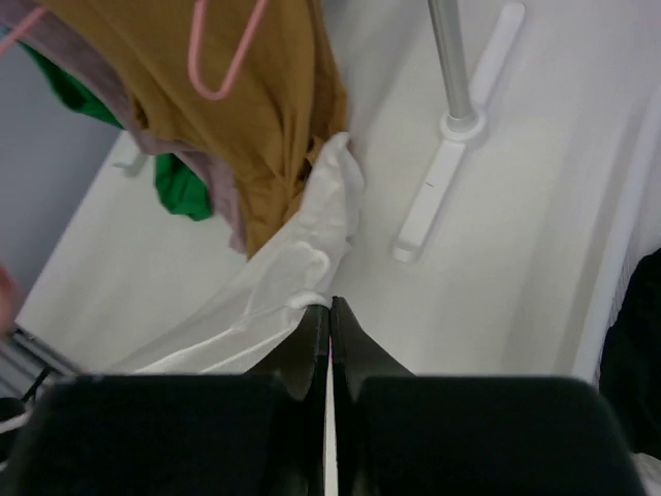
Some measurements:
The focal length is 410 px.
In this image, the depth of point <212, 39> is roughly 420 mm.
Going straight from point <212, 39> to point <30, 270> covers 572 mm.
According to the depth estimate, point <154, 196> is 656 mm from the camera.
